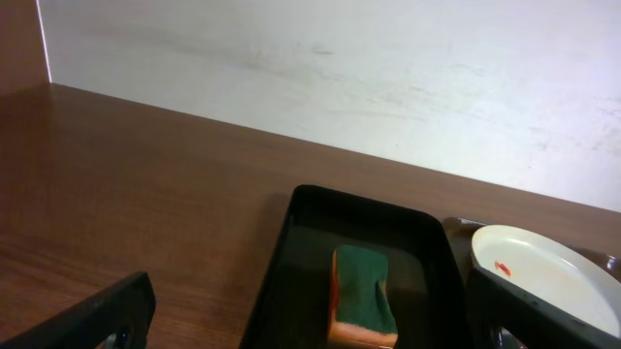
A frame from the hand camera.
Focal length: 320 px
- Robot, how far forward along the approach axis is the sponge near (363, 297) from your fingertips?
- approx. 13.3 cm
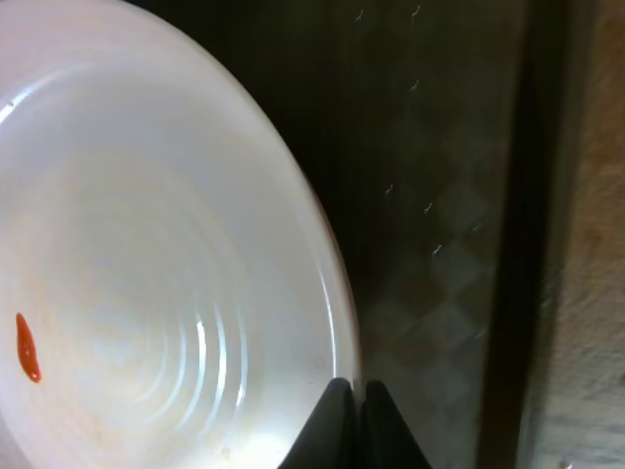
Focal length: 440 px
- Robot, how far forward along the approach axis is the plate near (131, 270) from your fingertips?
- approx. 5.3 cm
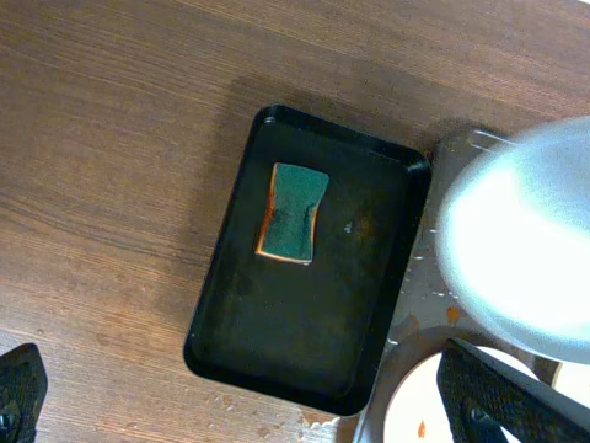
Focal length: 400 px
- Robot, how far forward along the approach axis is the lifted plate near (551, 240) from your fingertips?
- approx. 18.7 cm
